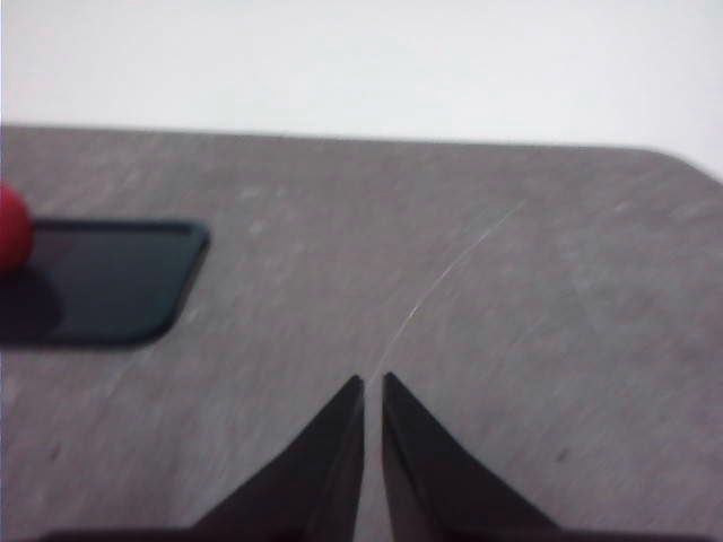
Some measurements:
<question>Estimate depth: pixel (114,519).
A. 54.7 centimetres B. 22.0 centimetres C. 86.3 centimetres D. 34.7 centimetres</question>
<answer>B</answer>
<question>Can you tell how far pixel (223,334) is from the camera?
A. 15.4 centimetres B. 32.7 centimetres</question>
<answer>B</answer>
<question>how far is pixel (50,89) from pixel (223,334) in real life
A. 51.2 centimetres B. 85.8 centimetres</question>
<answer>A</answer>
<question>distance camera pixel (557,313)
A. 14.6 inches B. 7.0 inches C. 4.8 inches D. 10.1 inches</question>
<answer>A</answer>
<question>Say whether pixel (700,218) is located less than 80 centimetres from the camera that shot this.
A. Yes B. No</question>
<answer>A</answer>
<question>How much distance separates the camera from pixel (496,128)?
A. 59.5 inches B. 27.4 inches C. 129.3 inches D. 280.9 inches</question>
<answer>B</answer>
